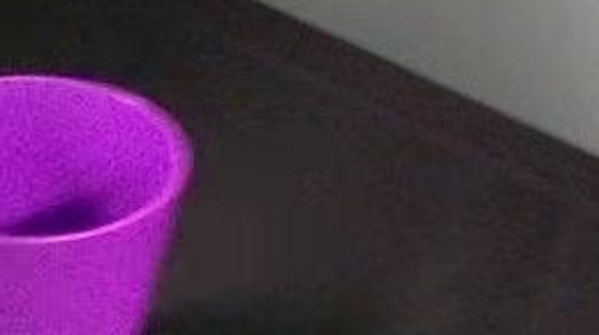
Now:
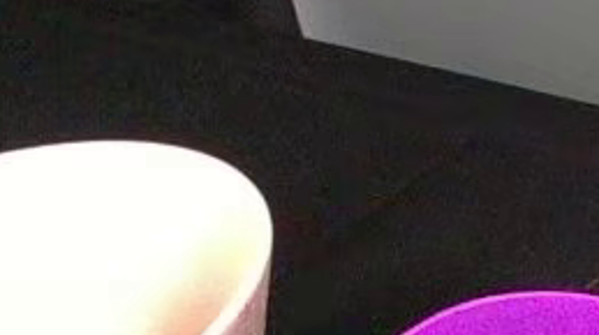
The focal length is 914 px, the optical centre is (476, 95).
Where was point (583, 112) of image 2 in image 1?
out of view
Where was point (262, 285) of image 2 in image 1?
out of view
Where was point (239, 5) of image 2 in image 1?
out of view
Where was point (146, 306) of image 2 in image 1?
out of view
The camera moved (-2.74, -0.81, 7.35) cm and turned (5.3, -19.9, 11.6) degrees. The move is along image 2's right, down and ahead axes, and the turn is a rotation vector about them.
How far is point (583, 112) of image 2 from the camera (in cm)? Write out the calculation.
In image 1: out of view, so can't triangulate
Depth by eye ≈ 42.5 cm
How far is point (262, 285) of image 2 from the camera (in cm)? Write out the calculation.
In image 1: out of view, so can't triangulate
Depth by eye ≈ 20.7 cm
